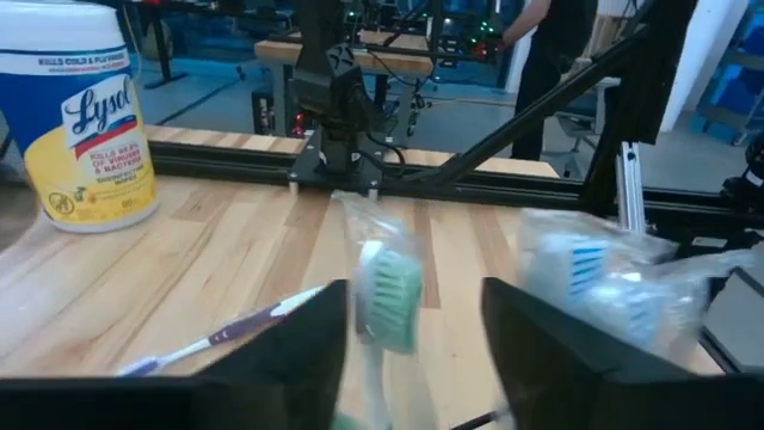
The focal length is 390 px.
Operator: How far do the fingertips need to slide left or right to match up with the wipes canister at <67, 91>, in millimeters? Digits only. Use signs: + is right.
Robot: -290
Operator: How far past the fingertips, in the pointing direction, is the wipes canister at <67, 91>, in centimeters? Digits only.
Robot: 25.7
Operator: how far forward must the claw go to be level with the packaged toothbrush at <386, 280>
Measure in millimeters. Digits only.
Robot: 10
